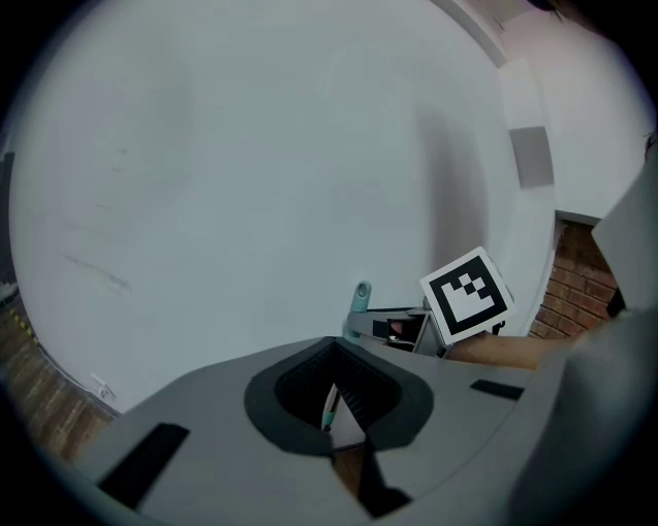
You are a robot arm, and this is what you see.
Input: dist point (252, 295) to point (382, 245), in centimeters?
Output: about 20.5 centimeters
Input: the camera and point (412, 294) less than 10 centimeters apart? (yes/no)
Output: no
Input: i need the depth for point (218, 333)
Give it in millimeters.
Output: about 206 millimeters
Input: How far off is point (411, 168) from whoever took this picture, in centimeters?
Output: about 20.8 centimeters
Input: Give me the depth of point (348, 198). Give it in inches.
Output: about 7.9 inches
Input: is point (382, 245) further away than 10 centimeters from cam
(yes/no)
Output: yes
